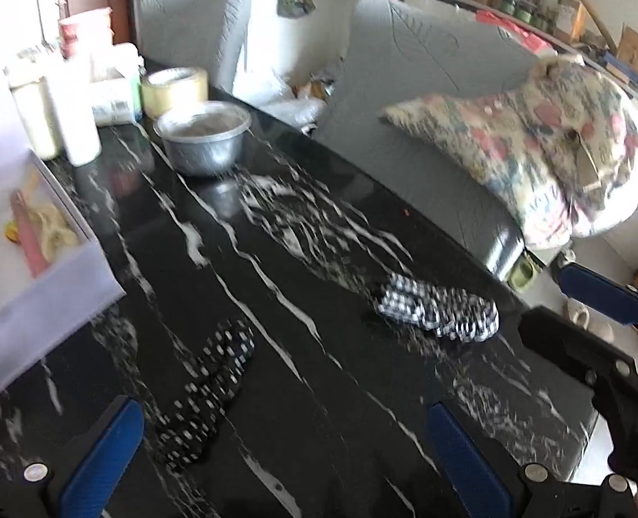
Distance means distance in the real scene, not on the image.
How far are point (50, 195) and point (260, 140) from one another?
249mm

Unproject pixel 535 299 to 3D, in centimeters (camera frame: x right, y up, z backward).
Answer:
(97.3, -14.7, -131.2)

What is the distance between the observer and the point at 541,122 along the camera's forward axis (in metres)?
0.323

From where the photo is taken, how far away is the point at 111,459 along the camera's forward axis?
7.1cm

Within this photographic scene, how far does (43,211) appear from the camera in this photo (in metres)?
0.246

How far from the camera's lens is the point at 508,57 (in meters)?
0.392

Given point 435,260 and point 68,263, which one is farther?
point 435,260

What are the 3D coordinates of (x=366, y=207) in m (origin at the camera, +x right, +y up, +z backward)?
(0.047, 0.052, -0.338)

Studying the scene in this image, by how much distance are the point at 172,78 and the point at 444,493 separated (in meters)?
0.603

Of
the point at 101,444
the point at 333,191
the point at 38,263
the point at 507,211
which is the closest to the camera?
the point at 101,444

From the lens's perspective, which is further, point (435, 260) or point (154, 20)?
point (154, 20)

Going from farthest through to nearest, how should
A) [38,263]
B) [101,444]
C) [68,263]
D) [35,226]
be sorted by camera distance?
[35,226], [38,263], [68,263], [101,444]

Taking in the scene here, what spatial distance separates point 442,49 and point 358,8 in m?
0.151

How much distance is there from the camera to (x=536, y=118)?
328mm

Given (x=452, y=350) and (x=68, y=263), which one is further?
(x=452, y=350)

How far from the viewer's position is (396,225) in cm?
32.7

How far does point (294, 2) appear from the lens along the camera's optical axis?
64.18 inches

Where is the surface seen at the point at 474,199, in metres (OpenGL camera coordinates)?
(0.218, 0.086, -0.444)

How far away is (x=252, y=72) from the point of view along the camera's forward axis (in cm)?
181.6

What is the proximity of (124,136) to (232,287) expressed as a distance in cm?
31.0

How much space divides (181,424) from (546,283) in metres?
1.709

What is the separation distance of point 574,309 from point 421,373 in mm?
1537

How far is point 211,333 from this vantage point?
22.0 cm
